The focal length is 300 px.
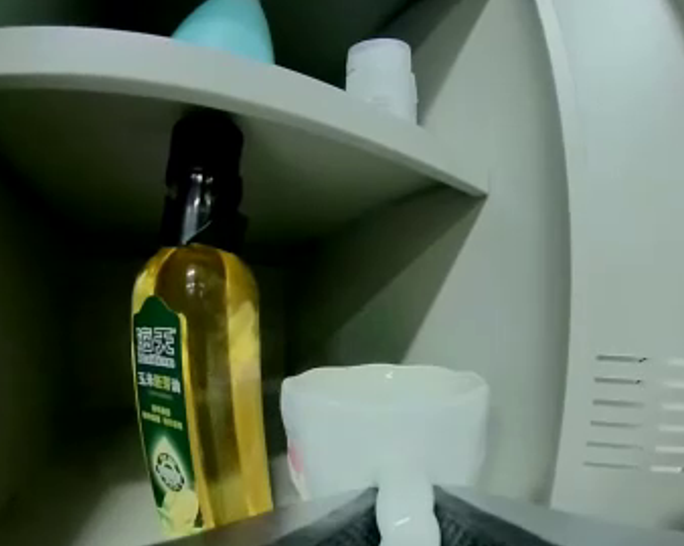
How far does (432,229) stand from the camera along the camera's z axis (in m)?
0.220

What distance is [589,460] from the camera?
3.95 inches

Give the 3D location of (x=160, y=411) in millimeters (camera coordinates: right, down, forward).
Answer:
(-76, 53, 110)

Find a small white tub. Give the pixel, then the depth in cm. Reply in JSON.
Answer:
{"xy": [377, 73], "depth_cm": 17.8}

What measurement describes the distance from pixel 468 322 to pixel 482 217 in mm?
69

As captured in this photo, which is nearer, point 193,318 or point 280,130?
point 193,318

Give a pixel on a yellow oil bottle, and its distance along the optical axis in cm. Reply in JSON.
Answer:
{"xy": [195, 393], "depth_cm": 10.8}

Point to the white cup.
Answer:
(383, 429)

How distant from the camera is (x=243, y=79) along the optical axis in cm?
10.9

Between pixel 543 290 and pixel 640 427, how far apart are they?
87 millimetres

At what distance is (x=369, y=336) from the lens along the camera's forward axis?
0.891ft

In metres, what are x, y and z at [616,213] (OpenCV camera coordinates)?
(0.131, -0.036, 0.116)

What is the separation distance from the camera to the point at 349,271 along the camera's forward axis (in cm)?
30.9

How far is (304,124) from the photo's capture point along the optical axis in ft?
0.413

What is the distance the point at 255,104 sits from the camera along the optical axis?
0.113m

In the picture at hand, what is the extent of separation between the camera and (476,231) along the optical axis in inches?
7.34

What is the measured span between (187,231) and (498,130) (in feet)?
0.618

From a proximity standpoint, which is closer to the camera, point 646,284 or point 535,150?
point 646,284

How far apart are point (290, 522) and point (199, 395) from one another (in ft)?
0.199

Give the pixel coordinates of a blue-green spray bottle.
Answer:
(241, 9)
